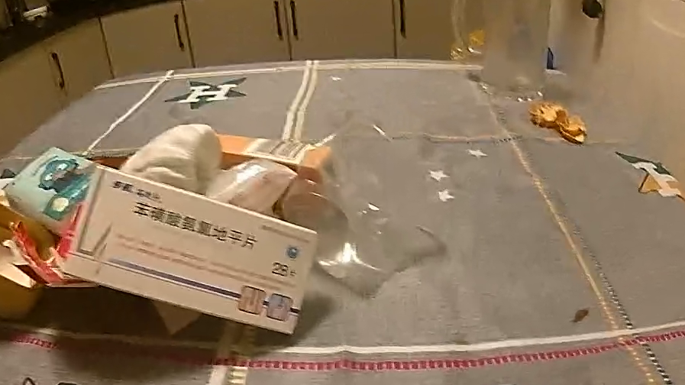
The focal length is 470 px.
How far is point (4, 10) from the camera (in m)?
1.508
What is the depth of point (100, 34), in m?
1.571
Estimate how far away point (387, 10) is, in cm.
140.5
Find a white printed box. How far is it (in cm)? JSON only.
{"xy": [145, 238], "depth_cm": 20.1}
